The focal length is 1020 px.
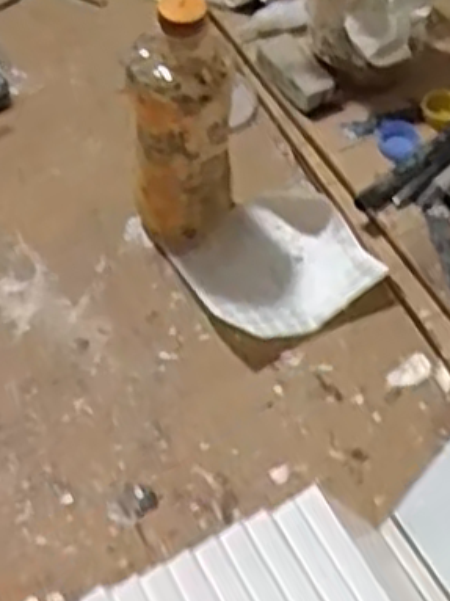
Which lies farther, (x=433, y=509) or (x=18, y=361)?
(x=18, y=361)

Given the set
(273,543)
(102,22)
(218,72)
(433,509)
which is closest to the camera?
(273,543)

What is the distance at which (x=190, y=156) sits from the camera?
2.236 feet

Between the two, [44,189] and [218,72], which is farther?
[44,189]

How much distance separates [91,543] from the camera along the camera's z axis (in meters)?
0.62

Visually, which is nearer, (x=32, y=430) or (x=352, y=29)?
(x=32, y=430)

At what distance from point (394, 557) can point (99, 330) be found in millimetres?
242

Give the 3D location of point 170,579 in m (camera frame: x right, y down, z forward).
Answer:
(-0.025, 0.125, 0.485)

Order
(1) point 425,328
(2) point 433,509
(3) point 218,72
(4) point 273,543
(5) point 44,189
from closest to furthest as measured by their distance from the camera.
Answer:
(4) point 273,543 → (2) point 433,509 → (3) point 218,72 → (1) point 425,328 → (5) point 44,189

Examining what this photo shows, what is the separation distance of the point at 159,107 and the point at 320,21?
0.23 meters

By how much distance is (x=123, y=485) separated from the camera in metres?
0.65

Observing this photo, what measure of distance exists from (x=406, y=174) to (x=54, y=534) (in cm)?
34.9

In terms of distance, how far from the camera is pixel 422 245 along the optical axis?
28.36 inches

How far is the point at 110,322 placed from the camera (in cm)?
71.5

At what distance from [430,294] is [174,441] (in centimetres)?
19.6

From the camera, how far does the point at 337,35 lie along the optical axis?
2.568ft

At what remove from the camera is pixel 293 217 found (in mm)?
768

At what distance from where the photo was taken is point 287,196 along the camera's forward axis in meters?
0.76

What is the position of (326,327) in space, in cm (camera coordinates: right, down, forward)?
(7.1, 1.8, 71.8)

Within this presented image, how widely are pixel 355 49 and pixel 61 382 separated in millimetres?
331

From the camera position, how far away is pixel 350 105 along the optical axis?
81.3cm

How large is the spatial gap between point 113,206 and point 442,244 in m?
0.25

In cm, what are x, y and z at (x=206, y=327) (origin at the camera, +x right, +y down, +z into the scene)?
(-1.3, 1.8, 71.8)
